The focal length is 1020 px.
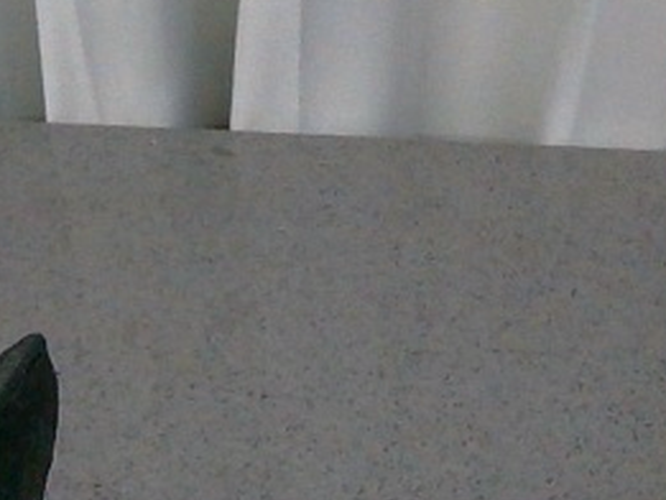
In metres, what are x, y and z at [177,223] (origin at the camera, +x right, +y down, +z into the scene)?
(-0.088, -0.016, 0.583)

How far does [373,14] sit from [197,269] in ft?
0.614

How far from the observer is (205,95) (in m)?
0.674

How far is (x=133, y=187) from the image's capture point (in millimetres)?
612

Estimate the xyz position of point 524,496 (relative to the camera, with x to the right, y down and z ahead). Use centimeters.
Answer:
(7.9, 10.1, 42.7)

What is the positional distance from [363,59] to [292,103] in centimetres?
5.4

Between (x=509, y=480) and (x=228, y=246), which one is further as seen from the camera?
(x=228, y=246)

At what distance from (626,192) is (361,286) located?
18.9cm

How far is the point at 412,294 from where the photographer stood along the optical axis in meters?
0.533

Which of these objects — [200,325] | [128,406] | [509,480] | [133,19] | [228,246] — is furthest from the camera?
[133,19]

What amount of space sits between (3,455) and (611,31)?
0.567m

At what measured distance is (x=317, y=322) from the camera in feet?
1.686

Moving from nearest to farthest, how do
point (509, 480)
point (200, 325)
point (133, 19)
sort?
point (509, 480), point (200, 325), point (133, 19)

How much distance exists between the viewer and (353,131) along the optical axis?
0.664m

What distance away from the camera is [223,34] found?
25.53 inches

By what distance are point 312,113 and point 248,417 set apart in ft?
0.820

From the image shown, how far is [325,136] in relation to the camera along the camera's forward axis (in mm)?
665

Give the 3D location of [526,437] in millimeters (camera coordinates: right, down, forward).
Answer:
(85, 82, 453)

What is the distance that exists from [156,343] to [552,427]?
0.624ft

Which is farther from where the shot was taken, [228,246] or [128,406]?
[228,246]

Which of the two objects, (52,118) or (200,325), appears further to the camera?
(52,118)

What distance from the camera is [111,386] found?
0.478m

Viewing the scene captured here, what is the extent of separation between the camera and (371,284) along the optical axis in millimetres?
539
